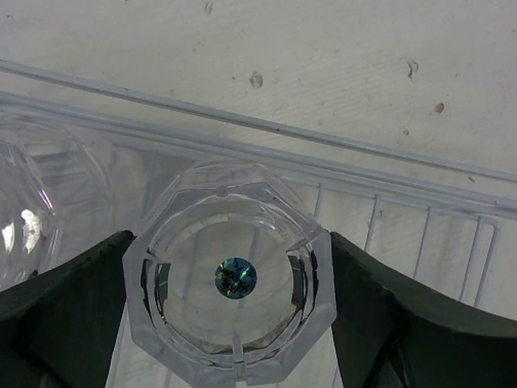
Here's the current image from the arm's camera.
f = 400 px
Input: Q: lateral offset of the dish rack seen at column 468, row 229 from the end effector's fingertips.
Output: right: 0.143 meters
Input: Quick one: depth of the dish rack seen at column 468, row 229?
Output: 0.239 meters
